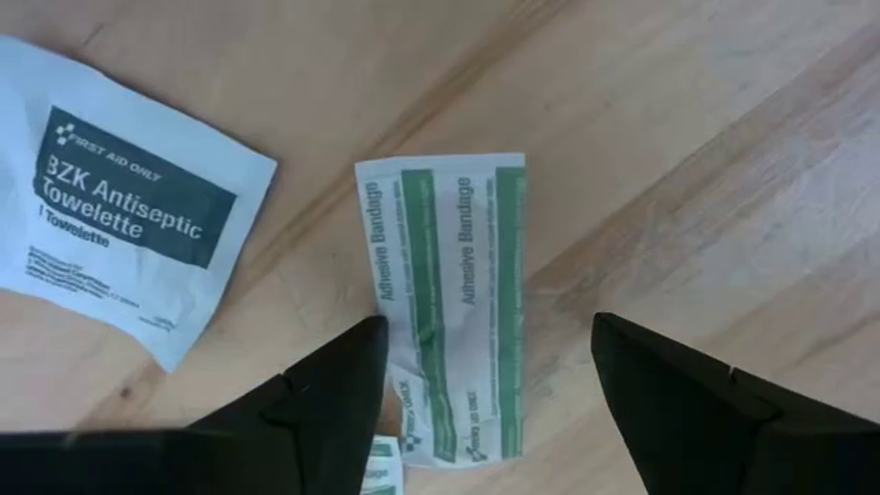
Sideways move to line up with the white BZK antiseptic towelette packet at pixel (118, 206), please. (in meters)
Left: 0.075 m
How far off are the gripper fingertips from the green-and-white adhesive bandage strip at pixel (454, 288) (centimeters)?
1.6 cm
